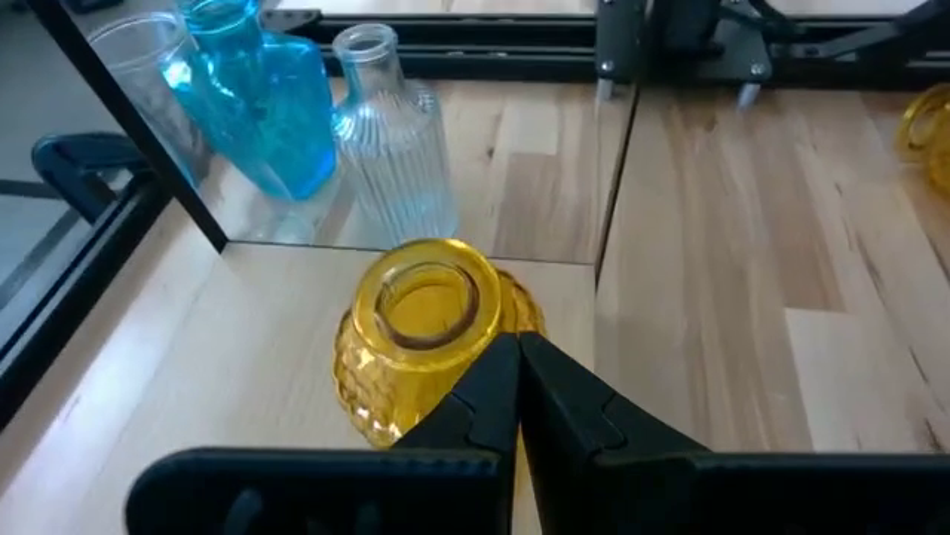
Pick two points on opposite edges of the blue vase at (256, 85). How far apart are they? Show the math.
Real size ≈ 8.0 cm
Opposite edges: (208, 141), (297, 39)
Apparent size = √((297 - 208)² + (141 - 39)²) = 135 px
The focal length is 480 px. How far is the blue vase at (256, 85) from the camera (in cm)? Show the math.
Distance = focal length · real size / apparent size = 480 · 8.0 / 135 = 28.4 cm
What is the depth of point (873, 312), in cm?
25.6
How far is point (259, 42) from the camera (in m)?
0.269
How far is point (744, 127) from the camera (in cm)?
35.1
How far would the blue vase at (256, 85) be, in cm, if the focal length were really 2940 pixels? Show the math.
Distance = focal length · real size / apparent size = 2940 · 8.0 / 135 = 174.2 cm
